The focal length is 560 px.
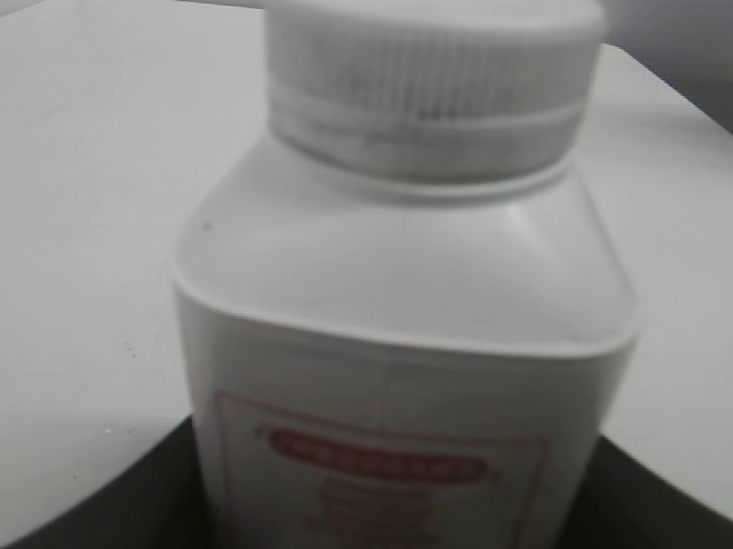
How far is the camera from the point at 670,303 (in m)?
0.219

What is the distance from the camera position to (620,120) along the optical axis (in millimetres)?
393

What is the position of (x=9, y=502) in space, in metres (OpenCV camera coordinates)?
(-0.079, 0.055, 0.125)

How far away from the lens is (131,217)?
0.779 ft

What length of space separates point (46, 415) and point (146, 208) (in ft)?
0.382

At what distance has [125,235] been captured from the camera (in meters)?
0.226

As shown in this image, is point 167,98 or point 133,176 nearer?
point 133,176

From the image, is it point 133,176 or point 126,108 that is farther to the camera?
point 126,108

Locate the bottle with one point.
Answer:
[401, 331]

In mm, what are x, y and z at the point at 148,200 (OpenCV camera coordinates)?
(-97, -24, 251)

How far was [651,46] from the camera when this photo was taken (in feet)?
2.074

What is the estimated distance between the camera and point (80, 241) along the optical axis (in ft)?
0.715

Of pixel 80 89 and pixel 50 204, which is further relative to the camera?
pixel 80 89

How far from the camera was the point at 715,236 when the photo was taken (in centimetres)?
26.7

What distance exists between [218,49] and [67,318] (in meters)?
0.353

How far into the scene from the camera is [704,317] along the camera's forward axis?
0.212 metres

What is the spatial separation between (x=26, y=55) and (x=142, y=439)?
37.4 centimetres
